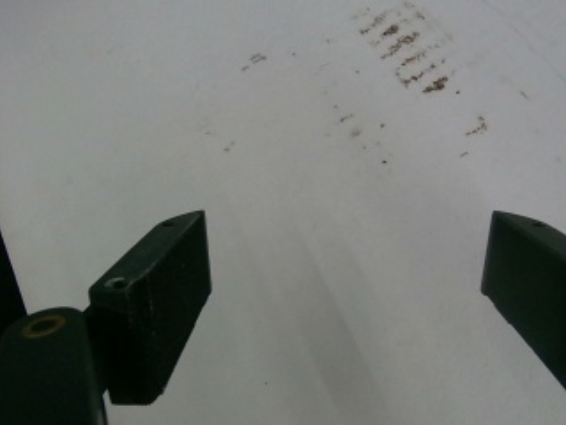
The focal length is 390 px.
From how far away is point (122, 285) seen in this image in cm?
7.1

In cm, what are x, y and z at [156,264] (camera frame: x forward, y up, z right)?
(7.7, -1.0, -2.5)

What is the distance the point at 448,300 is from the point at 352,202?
0.207 feet

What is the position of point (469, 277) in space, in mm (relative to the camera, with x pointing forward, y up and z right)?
(171, -30, 86)

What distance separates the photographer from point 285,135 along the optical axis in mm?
205

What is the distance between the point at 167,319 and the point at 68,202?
15.5cm

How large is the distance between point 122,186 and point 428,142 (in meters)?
0.160

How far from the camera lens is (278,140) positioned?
204mm

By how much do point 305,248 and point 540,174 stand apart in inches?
4.86

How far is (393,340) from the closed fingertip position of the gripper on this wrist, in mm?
80

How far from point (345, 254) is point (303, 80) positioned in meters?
0.102

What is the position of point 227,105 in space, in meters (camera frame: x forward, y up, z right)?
(0.215, 0.059, -0.030)

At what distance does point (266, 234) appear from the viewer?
18.8cm

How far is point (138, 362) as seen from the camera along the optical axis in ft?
0.236

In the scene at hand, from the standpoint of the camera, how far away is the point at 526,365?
0.156 meters

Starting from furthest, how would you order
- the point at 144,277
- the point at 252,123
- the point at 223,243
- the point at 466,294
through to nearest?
the point at 252,123
the point at 223,243
the point at 466,294
the point at 144,277

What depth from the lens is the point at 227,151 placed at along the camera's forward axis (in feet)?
0.675

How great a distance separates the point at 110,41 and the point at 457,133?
20.9cm

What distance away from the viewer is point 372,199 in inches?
7.41

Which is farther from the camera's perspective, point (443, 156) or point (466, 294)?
point (443, 156)

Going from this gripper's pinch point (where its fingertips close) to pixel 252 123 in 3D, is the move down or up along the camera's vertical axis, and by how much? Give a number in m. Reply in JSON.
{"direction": "up", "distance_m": 0.055}

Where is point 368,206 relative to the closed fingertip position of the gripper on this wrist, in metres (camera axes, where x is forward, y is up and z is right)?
(0.076, 0.010, 0.025)

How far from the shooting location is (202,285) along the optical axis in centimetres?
10.1

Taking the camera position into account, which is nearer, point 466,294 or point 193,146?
point 466,294

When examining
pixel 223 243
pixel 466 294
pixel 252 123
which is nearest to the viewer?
pixel 466 294

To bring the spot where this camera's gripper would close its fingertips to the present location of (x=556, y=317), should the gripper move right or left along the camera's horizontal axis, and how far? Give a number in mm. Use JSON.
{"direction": "right", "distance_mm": 40}
